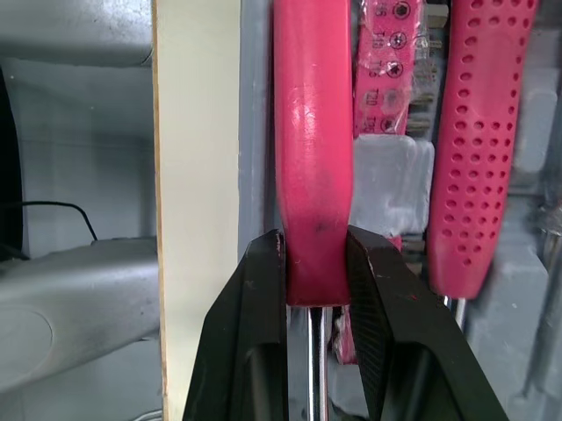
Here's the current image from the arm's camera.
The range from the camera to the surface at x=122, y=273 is 0.28 m.
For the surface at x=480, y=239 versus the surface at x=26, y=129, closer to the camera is the surface at x=480, y=239.
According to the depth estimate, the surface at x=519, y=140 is 0.11 m from the camera.
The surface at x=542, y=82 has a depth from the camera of 0.10 m.
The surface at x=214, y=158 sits 0.12 m from the camera.
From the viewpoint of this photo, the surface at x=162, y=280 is 0.14 m away.
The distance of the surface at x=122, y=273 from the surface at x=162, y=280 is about 0.17 m.
